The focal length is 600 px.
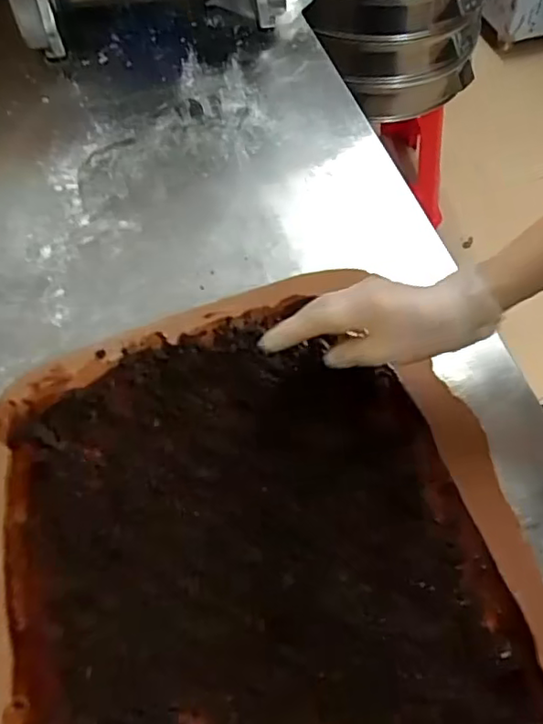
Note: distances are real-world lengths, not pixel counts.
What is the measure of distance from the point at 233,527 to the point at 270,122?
18.32 inches

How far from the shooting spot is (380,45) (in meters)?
0.978

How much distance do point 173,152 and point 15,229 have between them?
0.599 feet

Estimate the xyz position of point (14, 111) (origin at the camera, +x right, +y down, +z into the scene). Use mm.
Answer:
(-310, -314, 757)

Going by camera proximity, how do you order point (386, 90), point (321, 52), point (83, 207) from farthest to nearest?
point (386, 90), point (321, 52), point (83, 207)

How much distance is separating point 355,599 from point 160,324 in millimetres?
289

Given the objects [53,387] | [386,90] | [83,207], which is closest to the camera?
[53,387]

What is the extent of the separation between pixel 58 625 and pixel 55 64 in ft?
2.078

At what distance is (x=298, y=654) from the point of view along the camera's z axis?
48.6 centimetres

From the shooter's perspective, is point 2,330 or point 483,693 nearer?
point 483,693

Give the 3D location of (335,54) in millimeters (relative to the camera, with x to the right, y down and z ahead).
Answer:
(110, -561, 997)

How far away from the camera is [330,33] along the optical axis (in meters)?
0.961

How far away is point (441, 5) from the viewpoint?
0.908 meters

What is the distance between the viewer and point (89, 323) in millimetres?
622

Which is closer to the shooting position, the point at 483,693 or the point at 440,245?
the point at 483,693

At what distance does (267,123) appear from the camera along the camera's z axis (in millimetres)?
726

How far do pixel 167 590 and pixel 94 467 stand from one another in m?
0.113

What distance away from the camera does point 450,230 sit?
1.548 meters

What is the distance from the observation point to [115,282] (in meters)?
0.639

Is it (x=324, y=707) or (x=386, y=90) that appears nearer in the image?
(x=324, y=707)

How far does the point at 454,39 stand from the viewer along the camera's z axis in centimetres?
98.8

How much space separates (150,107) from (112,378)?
36.9 centimetres

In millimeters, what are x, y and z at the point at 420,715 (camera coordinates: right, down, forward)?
(108, 226, 466)
